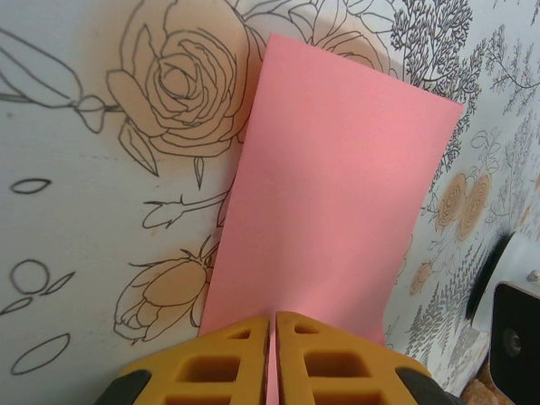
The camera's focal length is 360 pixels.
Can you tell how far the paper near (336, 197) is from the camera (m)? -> Approx. 0.088 m
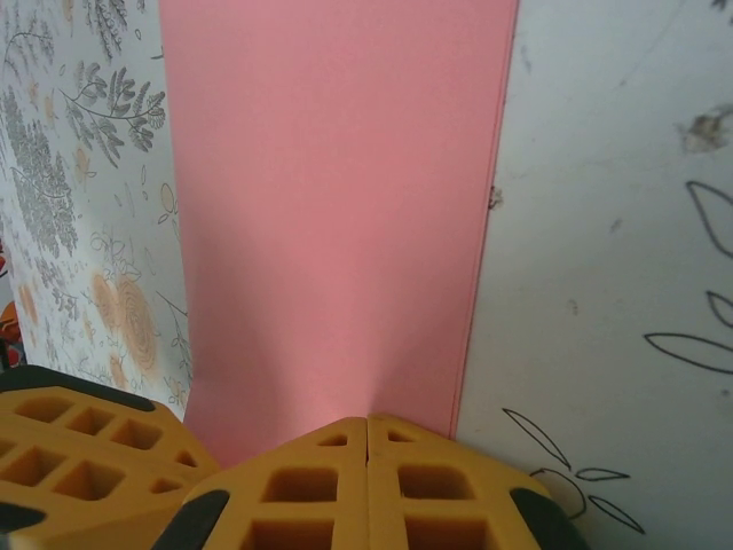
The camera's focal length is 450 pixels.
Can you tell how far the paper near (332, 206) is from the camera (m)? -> Approx. 0.078 m
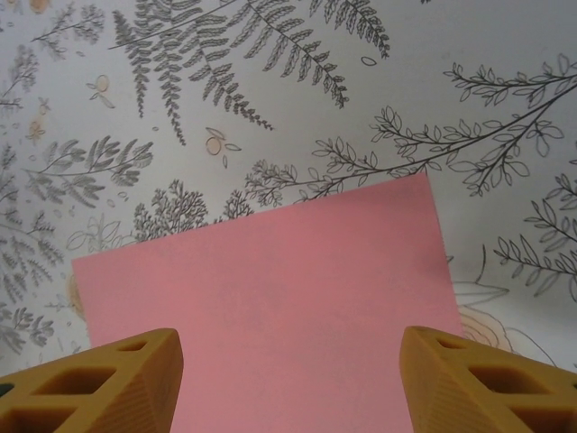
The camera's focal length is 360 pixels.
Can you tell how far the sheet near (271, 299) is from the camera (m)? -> Approx. 0.142 m
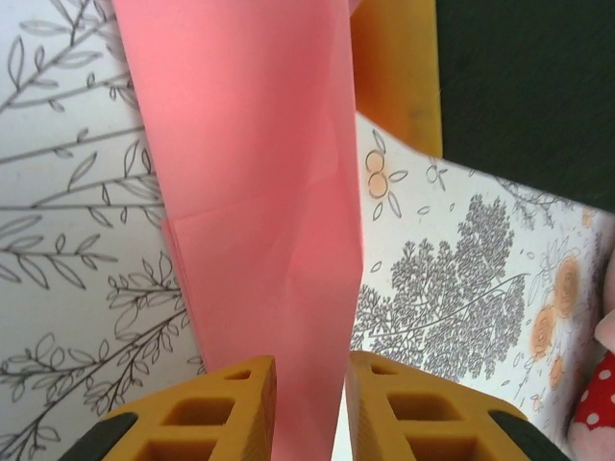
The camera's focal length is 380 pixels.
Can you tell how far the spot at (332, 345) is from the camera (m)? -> Approx. 0.103 m
